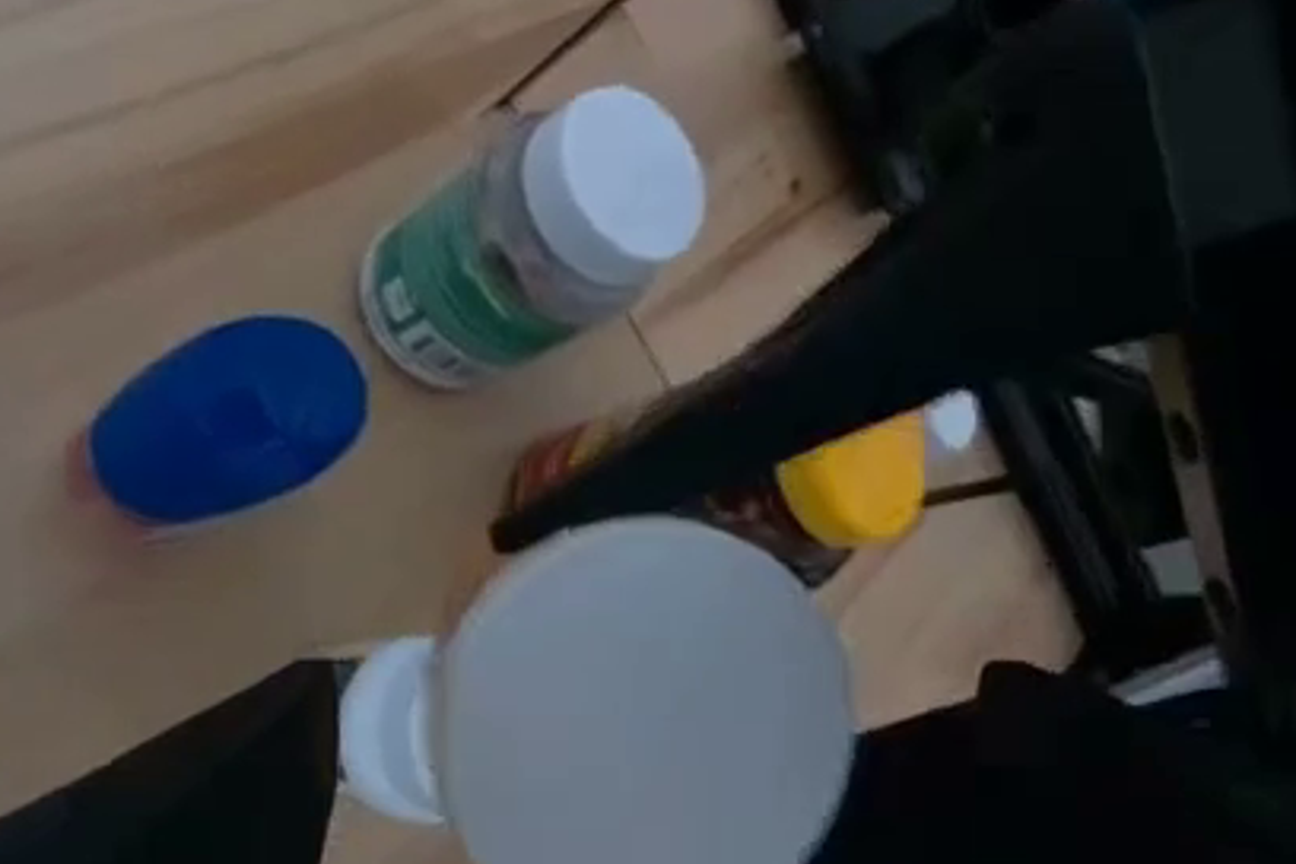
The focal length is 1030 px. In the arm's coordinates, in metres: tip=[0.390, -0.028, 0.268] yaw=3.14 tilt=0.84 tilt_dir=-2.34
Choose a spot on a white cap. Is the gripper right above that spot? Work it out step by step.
White cap: pixel (608, 169)
Where the gripper would land: (670, 713)
Offset right in the image ≈ 0.076 m, ignoring height (the point only appears left of the landing spot because of the viewpoint)
Offset up in the image ≈ 0.144 m
Image right, in the arm's axes = (cos(yaw), sin(yaw)) = (cos(3.14), sin(3.14)) = (-1.000, 0.002)
Image up, in the arm's axes = (-sin(yaw), cos(yaw)) = (-0.002, -1.000)
Move = offset right × image right + offset up × image up = 0.076 × (-1.000, 0.002) + 0.144 × (-0.002, -1.000) = (-0.076, -0.144) m
Goal = tip + move = (0.390, -0.028) + (-0.076, -0.144) = (0.314, -0.172) m
Distance to move = √((-0.076)² + (-0.144)²) = 0.163 m
Lined up (within 0.02 m)? 0.163 ≥ 0.02, so no
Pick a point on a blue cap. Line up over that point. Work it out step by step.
Blue cap: pixel (227, 427)
Where the gripper would land: (670, 713)
Offset right in the image ≈ -0.007 m
Offset up in the image ≈ 0.066 m
Image right, in the arm's axes = (cos(yaw), sin(yaw)) = (cos(3.14), sin(3.14)) = (-1.000, 0.002)
Image up, in the arm's axes = (-sin(yaw), cos(yaw)) = (-0.002, -1.000)
Move = offset right × image right + offset up × image up = -0.007 × (-1.000, 0.002) + 0.066 × (-0.002, -1.000) = (0.007, -0.066) m
Goal = tip + move = (0.390, -0.028) + (0.007, -0.066) = (0.397, -0.094) m
Distance to move = √(0.007² + (-0.066)²) = 0.066 m
Already lined up (within 0.02 m)? 0.066 ≥ 0.02, so no
